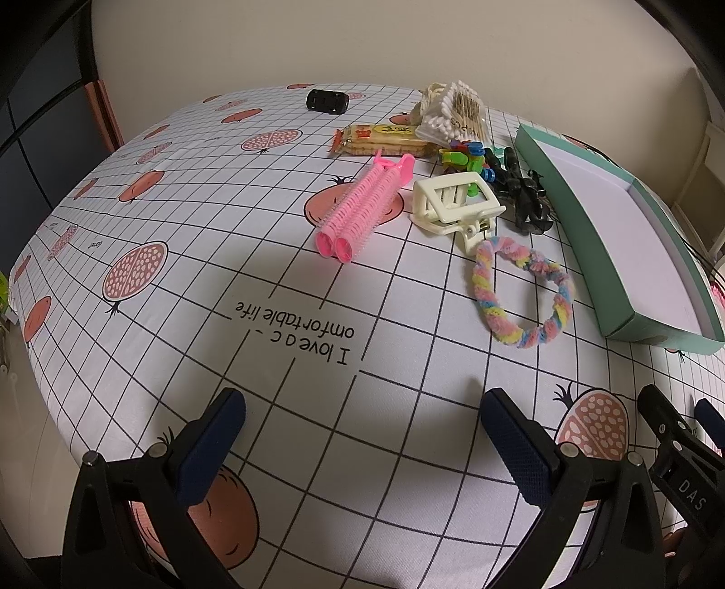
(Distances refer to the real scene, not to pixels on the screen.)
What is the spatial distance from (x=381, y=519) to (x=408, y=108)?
0.467 m

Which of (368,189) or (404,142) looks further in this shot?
(404,142)

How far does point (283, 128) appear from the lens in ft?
0.965

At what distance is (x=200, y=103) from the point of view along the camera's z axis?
490mm

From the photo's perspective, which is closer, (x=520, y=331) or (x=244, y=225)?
(x=520, y=331)

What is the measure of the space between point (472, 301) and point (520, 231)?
0.087 metres

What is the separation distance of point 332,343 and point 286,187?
14.8cm

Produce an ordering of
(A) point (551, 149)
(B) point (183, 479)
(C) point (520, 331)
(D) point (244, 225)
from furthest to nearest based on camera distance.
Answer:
(A) point (551, 149)
(D) point (244, 225)
(C) point (520, 331)
(B) point (183, 479)

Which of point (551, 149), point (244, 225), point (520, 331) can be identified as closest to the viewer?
point (520, 331)

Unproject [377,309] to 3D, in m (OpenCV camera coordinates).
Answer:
(0.007, -0.001, 0.143)

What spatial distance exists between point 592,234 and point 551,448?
0.546ft

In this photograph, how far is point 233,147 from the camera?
26.9 centimetres

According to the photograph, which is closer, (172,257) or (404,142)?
(172,257)

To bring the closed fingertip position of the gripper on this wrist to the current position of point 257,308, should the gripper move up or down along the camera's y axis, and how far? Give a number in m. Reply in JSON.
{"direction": "up", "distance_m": 0.036}

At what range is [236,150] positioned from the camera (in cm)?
26.3

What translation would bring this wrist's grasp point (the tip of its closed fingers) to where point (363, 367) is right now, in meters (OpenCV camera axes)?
(0.000, -0.009, -0.005)

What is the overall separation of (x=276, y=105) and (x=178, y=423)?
49.1 cm

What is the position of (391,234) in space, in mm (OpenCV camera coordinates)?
(18, -49, 174)

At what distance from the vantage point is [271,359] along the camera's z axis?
4.99 inches

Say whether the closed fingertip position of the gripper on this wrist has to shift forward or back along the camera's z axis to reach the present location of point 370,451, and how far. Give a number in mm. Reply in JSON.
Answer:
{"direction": "back", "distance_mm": 27}

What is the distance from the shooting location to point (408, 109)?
0.336 meters

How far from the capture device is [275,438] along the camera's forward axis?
4.16 inches

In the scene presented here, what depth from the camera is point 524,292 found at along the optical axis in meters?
0.150

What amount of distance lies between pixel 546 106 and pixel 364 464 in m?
0.643

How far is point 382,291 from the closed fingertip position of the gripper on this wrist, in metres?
0.050

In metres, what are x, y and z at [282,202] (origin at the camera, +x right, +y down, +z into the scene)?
(-0.062, -0.084, 0.196)

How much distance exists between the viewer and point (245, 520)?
8.3 centimetres
